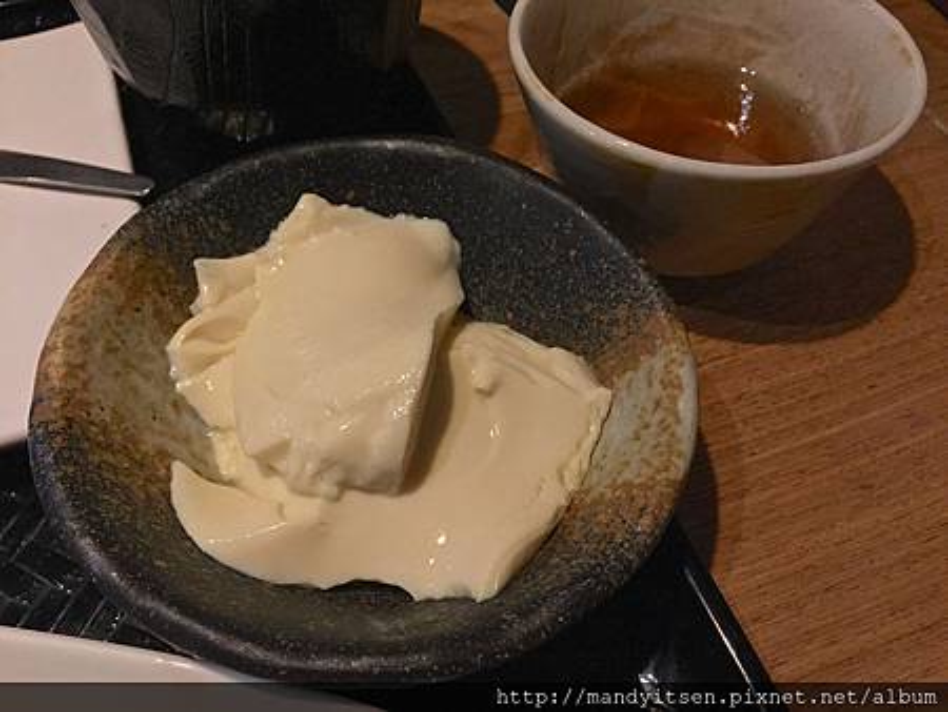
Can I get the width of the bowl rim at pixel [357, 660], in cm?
11.4

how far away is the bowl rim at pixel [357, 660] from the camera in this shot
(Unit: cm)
32.5

